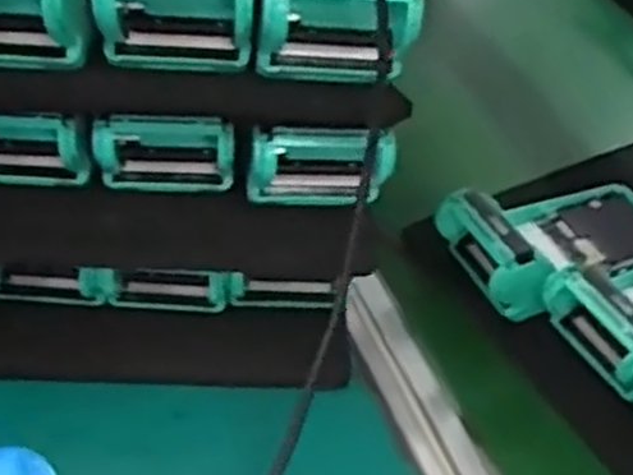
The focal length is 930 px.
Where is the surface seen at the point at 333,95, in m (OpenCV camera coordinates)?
(0.009, -0.076, 0.493)

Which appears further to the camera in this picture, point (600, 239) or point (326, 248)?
point (600, 239)

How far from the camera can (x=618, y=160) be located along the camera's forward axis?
0.725m

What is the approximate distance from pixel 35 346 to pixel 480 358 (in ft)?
1.028

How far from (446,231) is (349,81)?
0.176m

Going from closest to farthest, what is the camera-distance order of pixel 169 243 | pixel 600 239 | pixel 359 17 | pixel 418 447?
1. pixel 359 17
2. pixel 169 243
3. pixel 418 447
4. pixel 600 239

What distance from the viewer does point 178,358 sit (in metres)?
0.580

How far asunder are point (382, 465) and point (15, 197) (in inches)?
10.53

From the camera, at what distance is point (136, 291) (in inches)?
23.11

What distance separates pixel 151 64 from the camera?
1.579 feet

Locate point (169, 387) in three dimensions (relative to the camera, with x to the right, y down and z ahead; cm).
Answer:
(-9.1, 9.3, 57.0)

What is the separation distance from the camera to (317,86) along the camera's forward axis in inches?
19.31

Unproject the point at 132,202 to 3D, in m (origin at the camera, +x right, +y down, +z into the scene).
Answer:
(-0.109, -0.021, 0.546)

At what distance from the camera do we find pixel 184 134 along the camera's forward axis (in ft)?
1.650

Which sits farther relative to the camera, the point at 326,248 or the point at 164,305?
the point at 164,305

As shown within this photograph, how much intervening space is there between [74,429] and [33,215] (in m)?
0.132

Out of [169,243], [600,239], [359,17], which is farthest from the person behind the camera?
[600,239]

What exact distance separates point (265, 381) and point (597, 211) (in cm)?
29.0

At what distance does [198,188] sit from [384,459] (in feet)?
0.635

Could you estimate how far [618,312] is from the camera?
0.549 meters

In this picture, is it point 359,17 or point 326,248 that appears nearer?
point 359,17

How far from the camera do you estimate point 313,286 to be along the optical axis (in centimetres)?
59.3

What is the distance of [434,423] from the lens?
578mm
